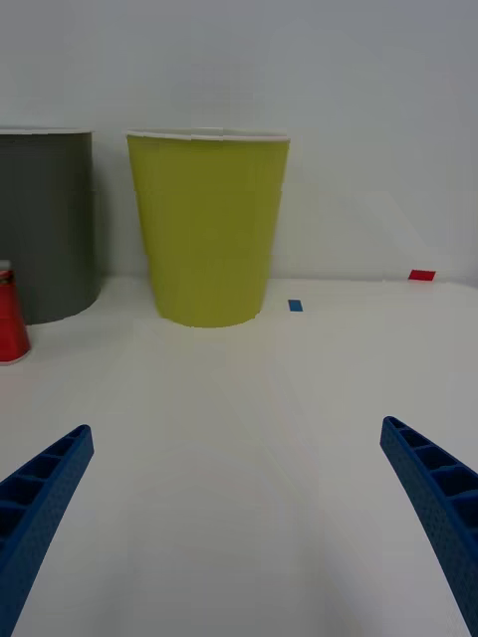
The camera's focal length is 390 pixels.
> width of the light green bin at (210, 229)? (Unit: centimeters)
around 17.3 cm
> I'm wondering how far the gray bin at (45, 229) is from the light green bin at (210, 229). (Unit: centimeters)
around 19.6 cm
